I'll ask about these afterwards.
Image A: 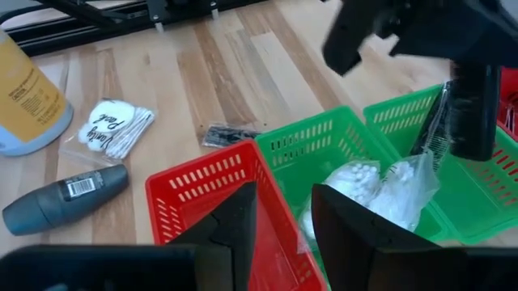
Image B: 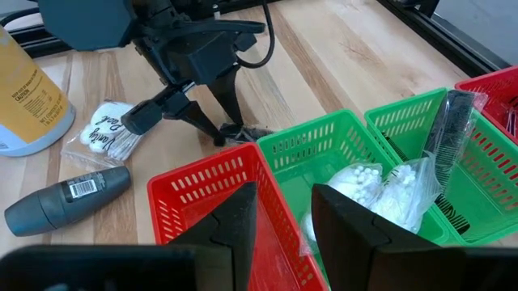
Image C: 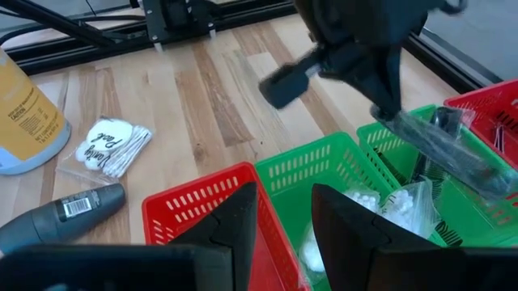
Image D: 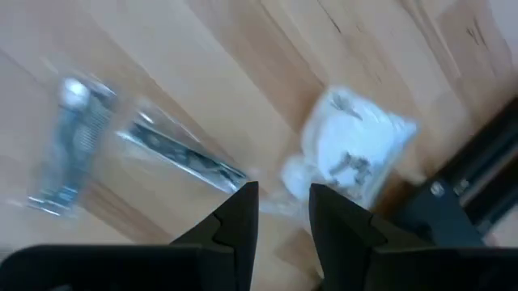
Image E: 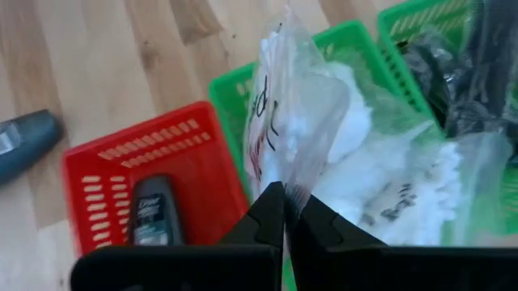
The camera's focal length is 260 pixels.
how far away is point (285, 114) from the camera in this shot About 0.119 metres.
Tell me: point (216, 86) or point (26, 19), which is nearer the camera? The closer one is point (216, 86).
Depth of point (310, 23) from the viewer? Close to 0.238 metres.
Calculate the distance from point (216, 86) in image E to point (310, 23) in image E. Straight line: 0.120 metres.
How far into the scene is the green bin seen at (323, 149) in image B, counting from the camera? Estimated at 0.314 metres.
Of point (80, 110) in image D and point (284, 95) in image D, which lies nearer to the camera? The closer one is point (80, 110) in image D.
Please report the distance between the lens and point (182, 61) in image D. Roughly 0.155 metres.
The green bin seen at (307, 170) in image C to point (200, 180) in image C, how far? Close to 0.124 metres.
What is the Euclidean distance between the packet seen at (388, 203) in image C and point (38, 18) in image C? They're about 0.556 metres apart.
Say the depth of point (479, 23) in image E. Estimated at 0.175 metres.
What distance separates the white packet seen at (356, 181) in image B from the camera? Maybe 0.207 metres.
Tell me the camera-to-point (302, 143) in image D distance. Its depth is about 0.173 metres.
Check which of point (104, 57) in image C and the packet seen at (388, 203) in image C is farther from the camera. point (104, 57) in image C
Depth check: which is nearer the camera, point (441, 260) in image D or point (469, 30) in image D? Point (441, 260) in image D sits closer.
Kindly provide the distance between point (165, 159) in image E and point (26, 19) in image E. About 0.220 metres, straight-line.
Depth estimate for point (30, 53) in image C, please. About 0.489 metres.
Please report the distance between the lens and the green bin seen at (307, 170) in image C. The camera is 0.307 metres from the green bin seen at (307, 170) in image C.
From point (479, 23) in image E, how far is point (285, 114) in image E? It comes to 0.162 metres.
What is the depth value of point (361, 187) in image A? The camera is 0.202 metres from point (361, 187) in image A.
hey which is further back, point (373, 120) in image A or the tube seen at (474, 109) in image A Point (373, 120) in image A sits farther back.
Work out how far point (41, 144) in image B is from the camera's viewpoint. Around 0.340 metres.
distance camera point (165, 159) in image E 0.224 metres, roughly.
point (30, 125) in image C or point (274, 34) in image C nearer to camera Point (30, 125) in image C is nearer.
